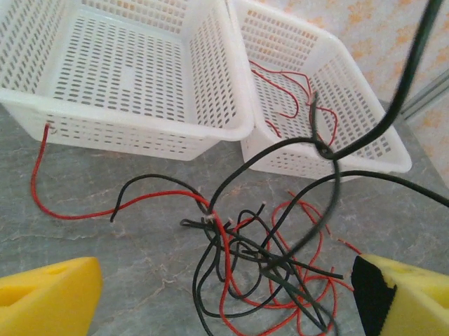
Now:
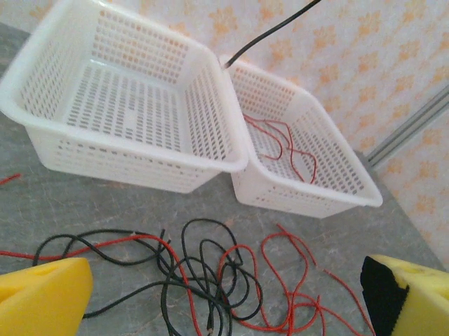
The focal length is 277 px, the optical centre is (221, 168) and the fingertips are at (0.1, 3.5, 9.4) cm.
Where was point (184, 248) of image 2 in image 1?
[185, 221]
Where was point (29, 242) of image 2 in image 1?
[20, 220]
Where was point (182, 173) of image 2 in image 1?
[183, 142]
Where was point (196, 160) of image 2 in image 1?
[196, 130]
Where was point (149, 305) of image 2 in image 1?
[146, 281]
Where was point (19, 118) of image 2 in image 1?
out of view
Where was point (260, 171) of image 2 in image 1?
[267, 137]
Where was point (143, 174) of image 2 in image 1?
[141, 144]
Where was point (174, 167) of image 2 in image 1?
[173, 137]
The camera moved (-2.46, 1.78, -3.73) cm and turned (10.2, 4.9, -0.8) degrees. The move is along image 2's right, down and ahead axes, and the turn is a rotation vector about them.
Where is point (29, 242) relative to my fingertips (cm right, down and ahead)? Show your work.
Same point in image 1: (20, 220)
Lens distortion: small
Without the rotation = (20, 220) rotated by (-10.2, -4.9, 0.8) degrees = (-32, 276)
Disparity in x = -32 - 29 = -61 px
Pixels from centre = -32 - 221 = -253 px
Depth = (focal length · move right - pixels from centre · move ahead) / disparity = (277 · (-2.46) - (-253) · (-3.73)) / (-61) = (-681.42 - 943.69) / (-61) = -1625.11 / (-61) = 26.6 cm
Right of the camera ≈ -18.7 cm
Down from the camera ≈ 7.2 cm
Offset = (right, down, depth) - fingertips = (-18.7, 7.2, 26.6) - (0.1, 3.5, 9.4) = (-18.8, 3.7, 17.2) cm
Would the fingertips close on that exact spot? no
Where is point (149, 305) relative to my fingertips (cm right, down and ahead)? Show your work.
Same point in image 1: (146, 281)
Lens distortion: small
Without the rotation = (146, 281) rotated by (-10.2, -4.9, 0.8) degrees = (109, 347)
Disparity in y = 347 - 305 = 42 px
Pixels from centre = 347 - 168 = 179 px
Depth = (focal length · move down - pixels from centre · move ahead) / disparity = (277 · 1.78 - 179 · (-3.73)) / 42 = (493.06 - (-667.67)) / 42 = 1160.73 / 42 = 27.6 cm
Right of the camera ≈ -7.2 cm
Down from the camera ≈ 13.8 cm
Offset = (right, down, depth) - fingertips = (-7.2, 13.8, 27.6) - (0.1, 3.5, 9.4) = (-7.3, 10.3, 18.2) cm
Would the fingertips close on that exact spot? no
